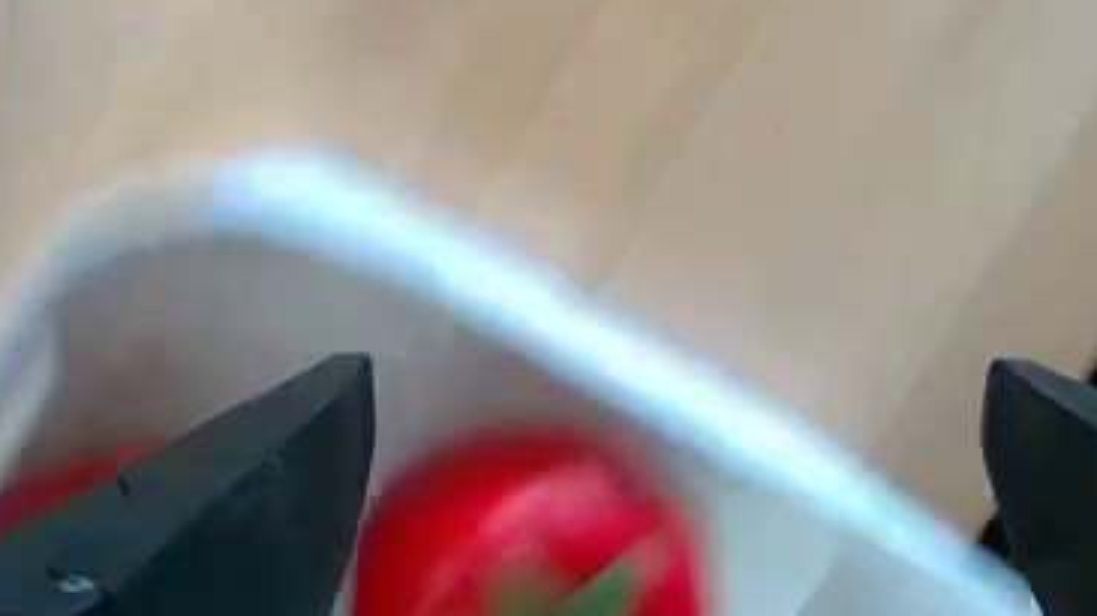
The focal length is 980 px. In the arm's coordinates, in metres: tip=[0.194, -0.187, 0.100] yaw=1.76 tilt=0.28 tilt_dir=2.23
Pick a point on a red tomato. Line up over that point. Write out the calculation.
Red tomato: pixel (587, 536)
Where the gripper would land: (483, 210)
Gap right in the image ≈ 0.014 m
Gap up in the image ≈ -0.061 m
Image right, in the arm's axes = (cos(yaw), sin(yaw)) = (cos(1.76), sin(1.76)) = (-0.188, 0.982)
Image up, in the arm's axes = (-sin(yaw), cos(yaw)) = (-0.982, -0.188)
Move = gap right × image right + gap up × image up = 0.014 × (-0.188, 0.982) + (-0.061) × (-0.982, -0.188) = (0.057, 0.025) m
Goal = tip + move = (0.194, -0.187) + (0.057, 0.025) = (0.251, -0.162) m
Distance to move = √(0.057² + 0.025²) = 0.062 m
Lined up already (within 0.02 m)? 0.062 ≥ 0.02, so no
